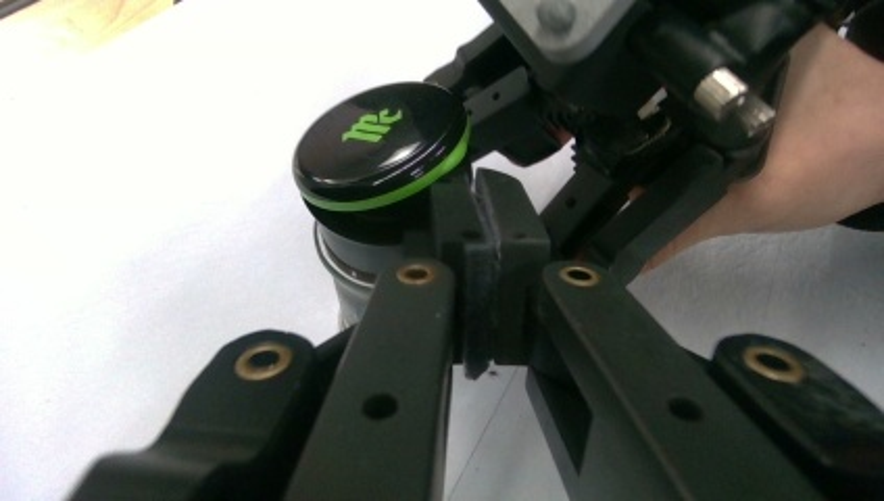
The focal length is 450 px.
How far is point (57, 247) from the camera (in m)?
0.20
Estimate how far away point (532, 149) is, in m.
0.16
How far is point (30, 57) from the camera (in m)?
0.29
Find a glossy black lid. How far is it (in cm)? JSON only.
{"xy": [384, 142], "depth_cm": 10.7}
